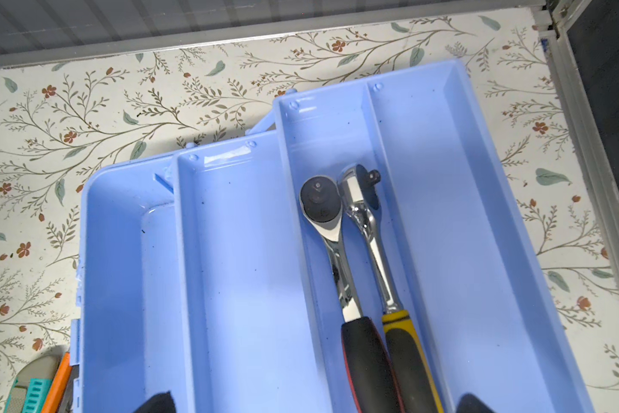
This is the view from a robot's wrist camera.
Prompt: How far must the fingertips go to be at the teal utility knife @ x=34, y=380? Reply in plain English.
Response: I estimate 12.6 inches.

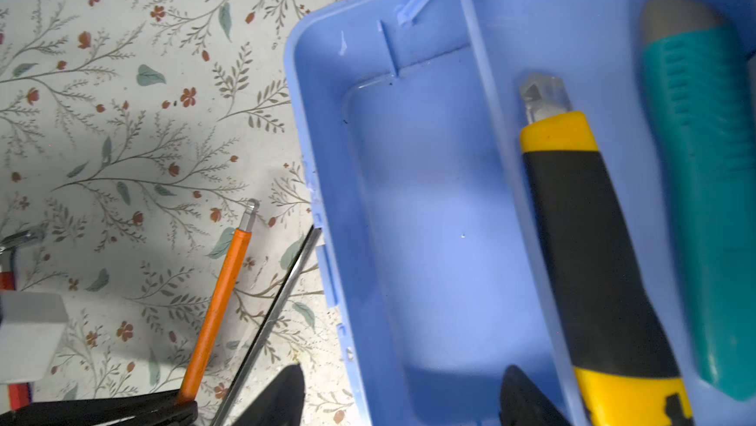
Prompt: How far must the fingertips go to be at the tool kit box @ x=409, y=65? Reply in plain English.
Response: I estimate 8.0 inches.

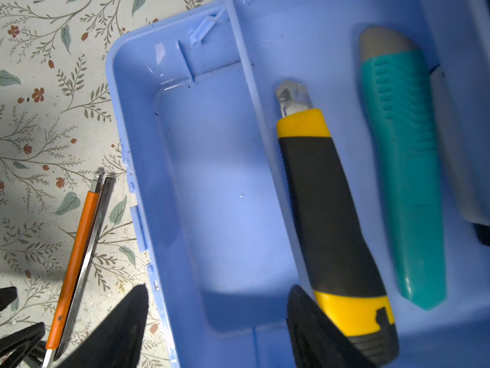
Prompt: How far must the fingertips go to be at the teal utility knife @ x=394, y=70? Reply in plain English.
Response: I estimate 6.0 inches.

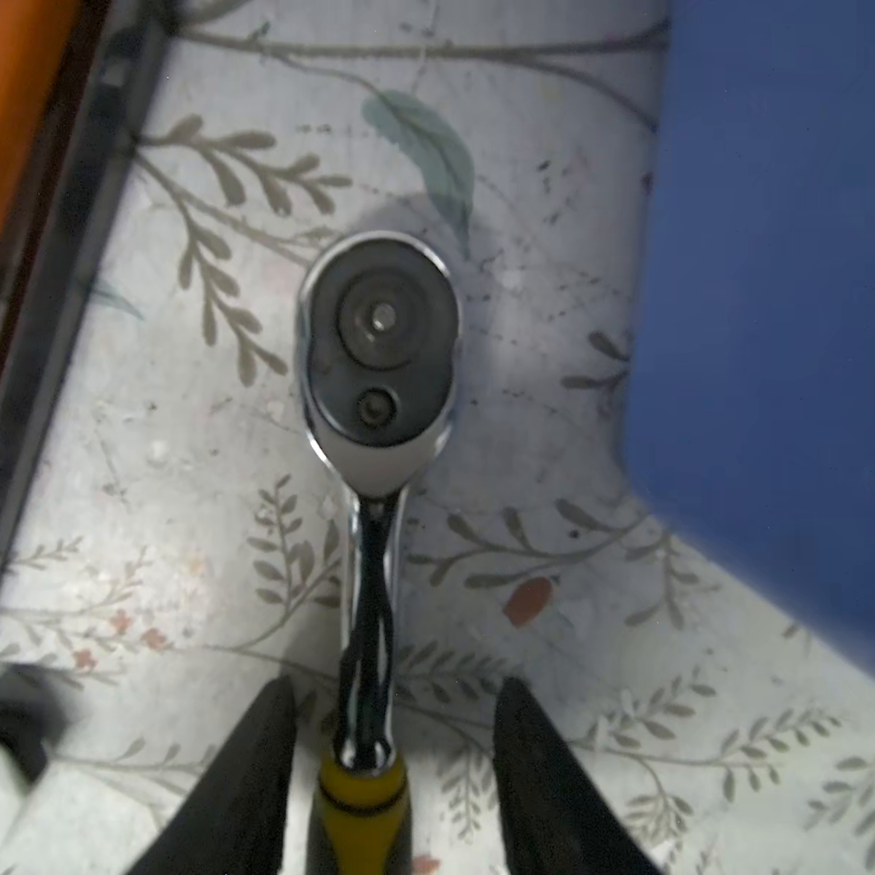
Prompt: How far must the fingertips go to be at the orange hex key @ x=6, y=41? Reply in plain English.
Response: I estimate 4.4 inches.

